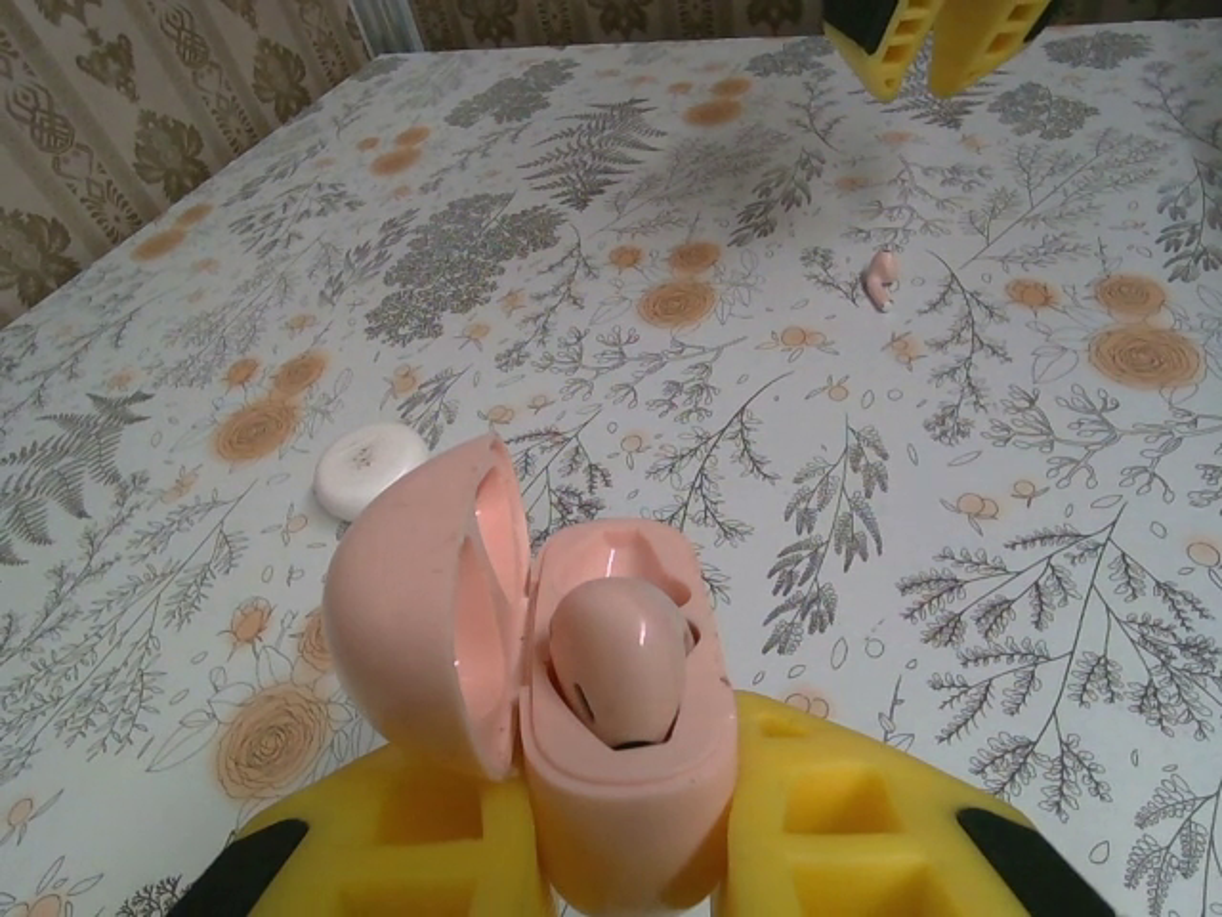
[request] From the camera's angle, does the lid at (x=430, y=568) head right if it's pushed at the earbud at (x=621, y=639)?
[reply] yes
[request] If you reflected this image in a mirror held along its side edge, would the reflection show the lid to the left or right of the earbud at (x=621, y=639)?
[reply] right
